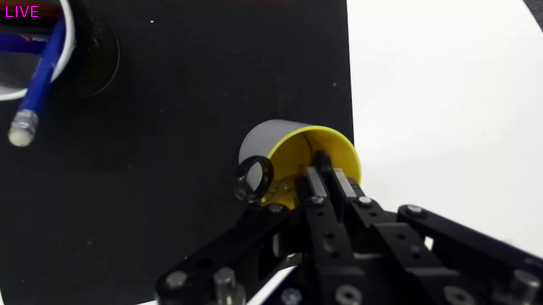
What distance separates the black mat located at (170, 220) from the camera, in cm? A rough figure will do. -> 30 cm
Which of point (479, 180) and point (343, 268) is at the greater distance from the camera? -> Point (479, 180)
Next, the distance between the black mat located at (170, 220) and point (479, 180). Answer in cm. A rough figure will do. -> 38 cm
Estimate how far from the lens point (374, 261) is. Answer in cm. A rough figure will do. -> 9 cm
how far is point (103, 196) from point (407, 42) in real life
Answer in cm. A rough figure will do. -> 36 cm
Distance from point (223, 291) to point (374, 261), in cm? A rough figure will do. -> 5 cm
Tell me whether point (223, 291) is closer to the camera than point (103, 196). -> Yes
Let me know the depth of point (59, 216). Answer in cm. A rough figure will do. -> 28 cm
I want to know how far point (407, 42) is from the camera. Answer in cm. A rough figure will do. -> 32 cm
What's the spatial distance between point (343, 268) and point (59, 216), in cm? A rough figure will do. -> 29 cm
